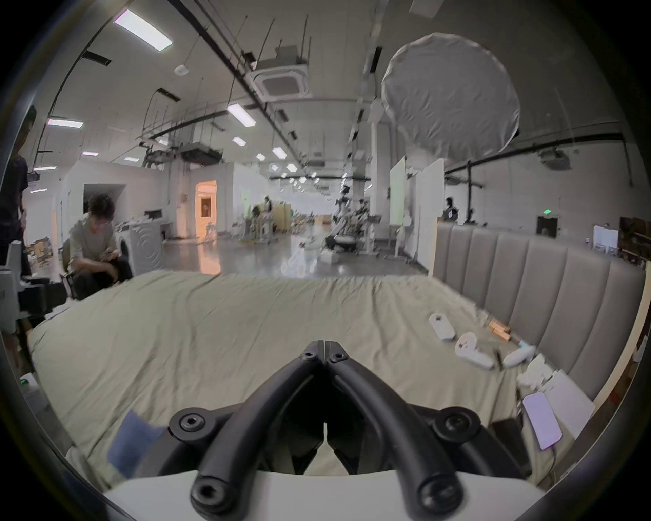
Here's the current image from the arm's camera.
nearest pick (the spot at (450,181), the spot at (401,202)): spot at (401,202)
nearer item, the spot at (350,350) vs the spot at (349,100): spot at (350,350)
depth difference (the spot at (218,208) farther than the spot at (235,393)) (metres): 5.99
